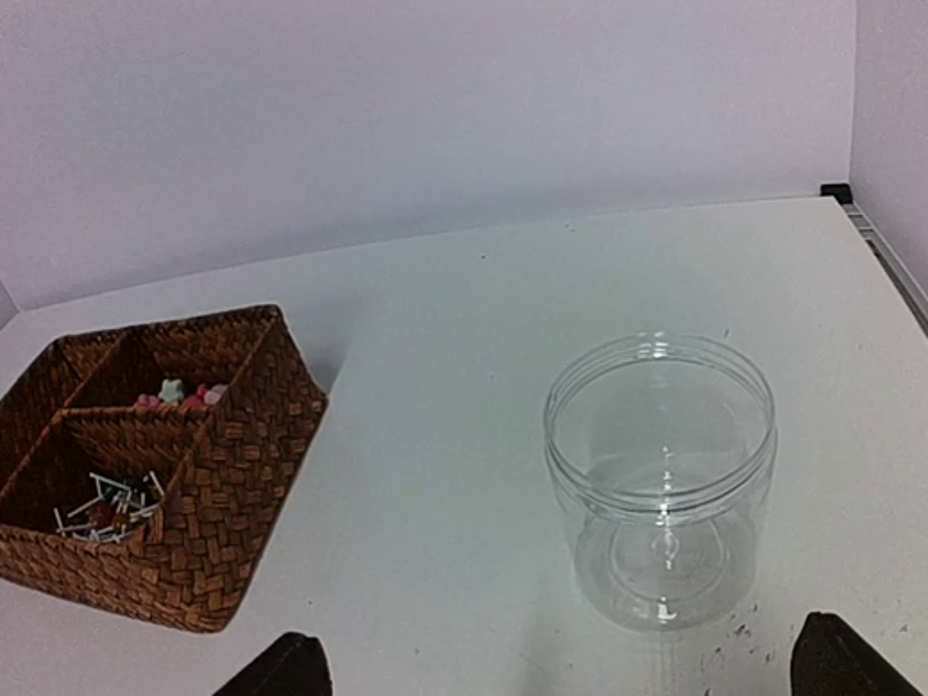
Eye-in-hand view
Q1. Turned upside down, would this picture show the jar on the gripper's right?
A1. no

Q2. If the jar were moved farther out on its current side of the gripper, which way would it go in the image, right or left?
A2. right

